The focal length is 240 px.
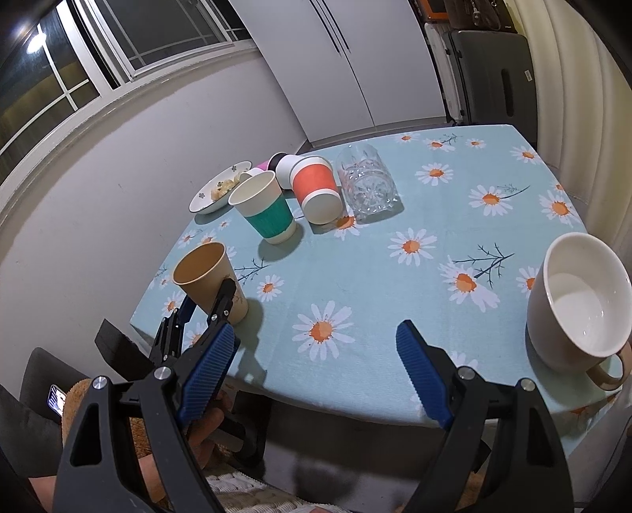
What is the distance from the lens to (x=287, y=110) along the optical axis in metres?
1.475

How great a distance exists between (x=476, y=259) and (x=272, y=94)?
1631mm

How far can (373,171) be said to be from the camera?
28.0cm

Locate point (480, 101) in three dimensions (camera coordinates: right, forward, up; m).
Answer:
(0.719, 0.679, 0.694)

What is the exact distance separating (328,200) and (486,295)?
223 mm

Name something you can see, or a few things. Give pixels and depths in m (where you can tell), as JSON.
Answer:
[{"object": "green cup", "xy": [265, 207], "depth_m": 0.312}, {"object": "dark cup", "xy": [283, 168], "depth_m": 0.402}, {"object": "clear glass", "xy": [367, 182]}, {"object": "small white bowl", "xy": [221, 188], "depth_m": 0.574}, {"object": "orange cup", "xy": [316, 188], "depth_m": 0.315}, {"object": "white mug", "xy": [579, 300]}]

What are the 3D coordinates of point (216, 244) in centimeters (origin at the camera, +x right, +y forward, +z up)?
(-11.2, 26.5, 2.1)

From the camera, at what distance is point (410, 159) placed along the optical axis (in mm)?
368

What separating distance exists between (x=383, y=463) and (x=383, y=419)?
0.445 m

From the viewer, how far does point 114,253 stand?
59.8 cm

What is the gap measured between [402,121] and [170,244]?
1.519 m

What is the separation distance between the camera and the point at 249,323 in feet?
0.944

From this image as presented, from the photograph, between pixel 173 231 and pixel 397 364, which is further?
pixel 173 231

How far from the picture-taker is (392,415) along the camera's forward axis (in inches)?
6.26

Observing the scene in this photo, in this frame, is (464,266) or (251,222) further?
(251,222)

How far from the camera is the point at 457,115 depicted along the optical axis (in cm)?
103.1

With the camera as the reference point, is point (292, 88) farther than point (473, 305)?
Yes

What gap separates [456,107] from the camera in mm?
998
